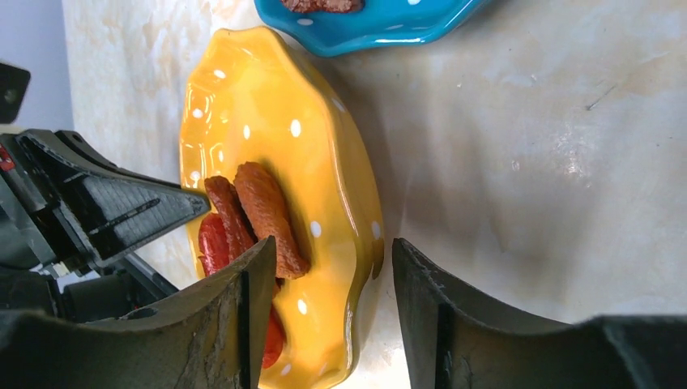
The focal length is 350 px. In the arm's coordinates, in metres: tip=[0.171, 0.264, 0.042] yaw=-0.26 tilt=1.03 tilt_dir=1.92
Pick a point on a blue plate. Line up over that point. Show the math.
Blue plate: at (394, 22)
Spot straight below the gripper: (335, 244)
Offset right in the picture ≈ 0.018 m
Offset up in the picture ≈ 0.091 m
Picture right, in the arm's axes = (cos(yaw), sin(yaw)) = (cos(-0.26), sin(-0.26)) = (0.966, -0.257)
Picture up, in the arm's axes = (-sin(yaw), cos(yaw)) = (0.257, 0.966)
Move = offset right × picture right + offset up × picture up = 0.018 × (0.966, -0.257) + 0.091 × (0.257, 0.966) = (0.041, 0.083) m
New position = tip + move = (0.171, 0.264) + (0.041, 0.083) = (0.212, 0.347) m
Length of the move = √(0.041² + 0.083²) = 0.093 m
Lined up already (within 0.02 m)? 0.093 ≥ 0.02, so no
